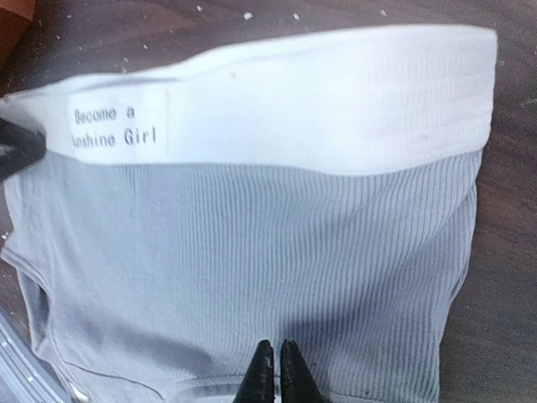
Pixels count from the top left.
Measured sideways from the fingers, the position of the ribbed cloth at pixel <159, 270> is 5.2 cm to the left.
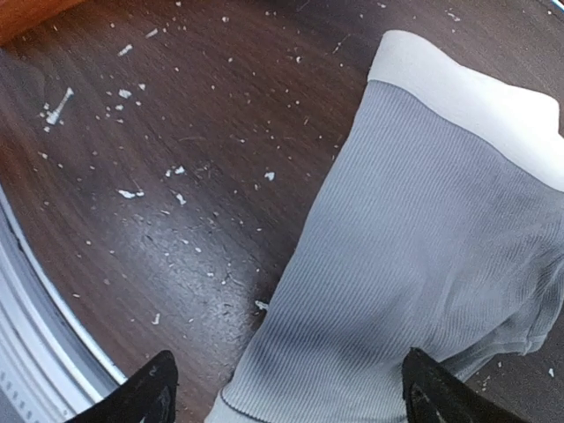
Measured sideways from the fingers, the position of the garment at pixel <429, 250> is 6.7 cm to the right.
